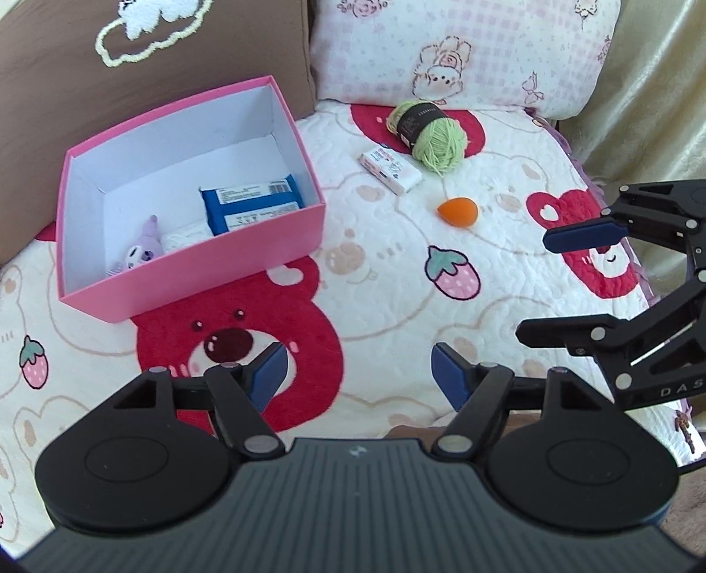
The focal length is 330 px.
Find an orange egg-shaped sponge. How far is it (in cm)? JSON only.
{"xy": [458, 211], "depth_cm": 40.3}
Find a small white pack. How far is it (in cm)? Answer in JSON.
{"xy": [391, 169], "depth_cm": 42.1}
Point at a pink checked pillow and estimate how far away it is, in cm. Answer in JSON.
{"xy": [463, 48], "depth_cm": 41.3}
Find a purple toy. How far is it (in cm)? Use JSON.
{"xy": [144, 246], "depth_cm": 32.3}
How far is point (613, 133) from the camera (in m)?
0.628
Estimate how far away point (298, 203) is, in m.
0.380
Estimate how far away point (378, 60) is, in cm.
40.7
